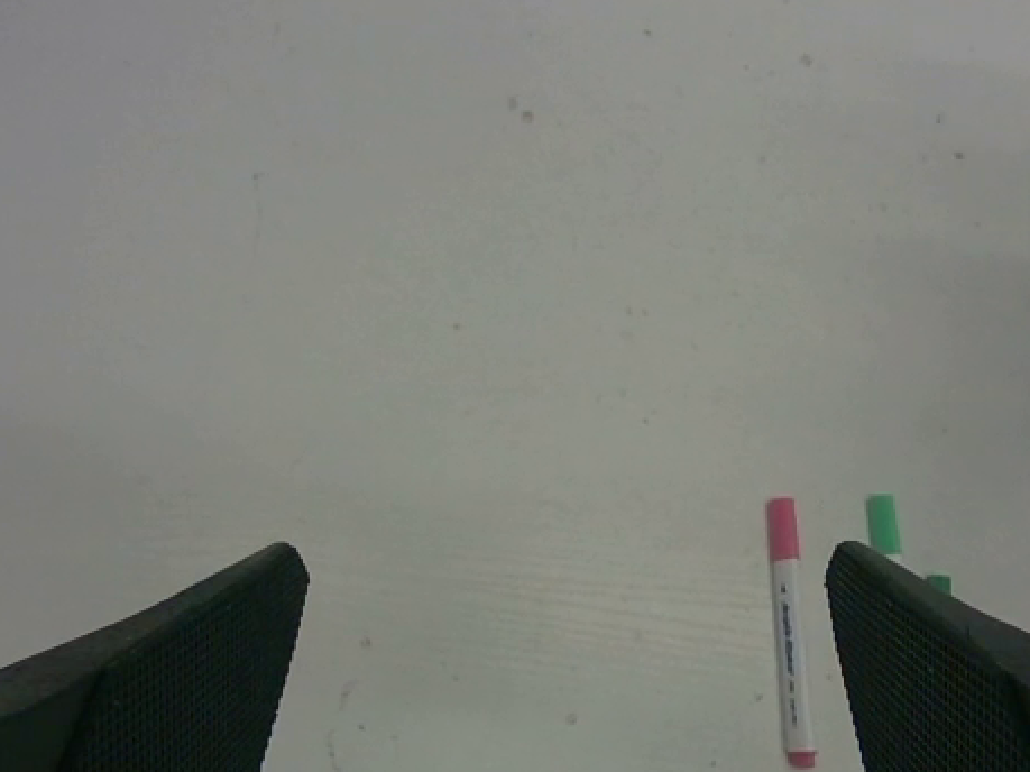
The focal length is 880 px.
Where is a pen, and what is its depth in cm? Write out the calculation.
Pixel: (797, 730)
Endpoints: (778, 498), (801, 767)
Size in pixels = sqrt((801 - 778)**2 + (767 - 498)**2) = 270 px
Real size ~ 12.3 cm
Depth = focal length * real size / size in pixels = 880 * 12.3 / 270 = 40.1 cm
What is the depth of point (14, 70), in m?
0.42
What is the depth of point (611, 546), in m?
0.40
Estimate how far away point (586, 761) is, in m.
0.37
